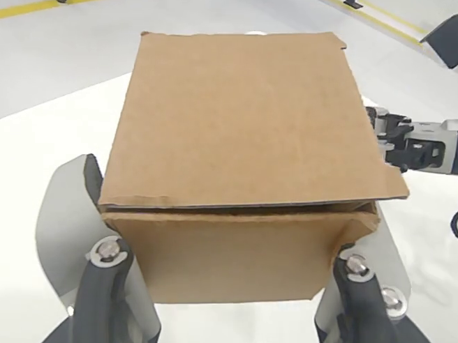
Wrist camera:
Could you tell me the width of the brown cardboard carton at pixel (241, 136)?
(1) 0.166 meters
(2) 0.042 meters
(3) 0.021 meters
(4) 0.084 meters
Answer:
4
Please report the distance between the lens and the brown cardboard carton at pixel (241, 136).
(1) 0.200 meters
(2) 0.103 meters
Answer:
2
